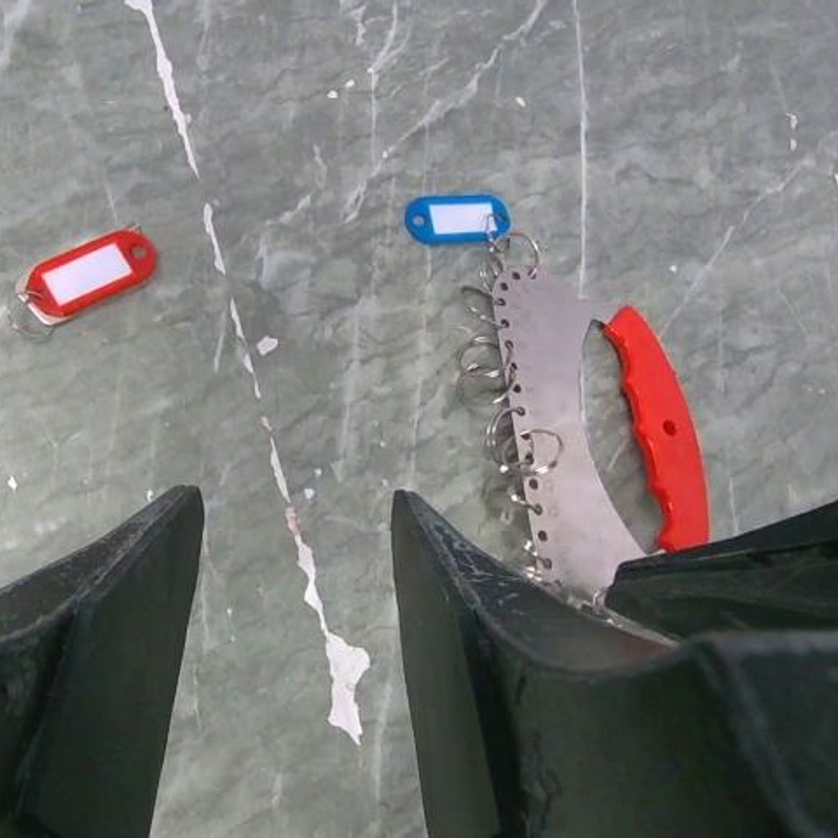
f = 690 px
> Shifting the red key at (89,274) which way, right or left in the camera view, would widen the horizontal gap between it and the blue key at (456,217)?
left
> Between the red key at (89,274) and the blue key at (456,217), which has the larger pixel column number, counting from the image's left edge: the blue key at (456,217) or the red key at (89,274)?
the blue key
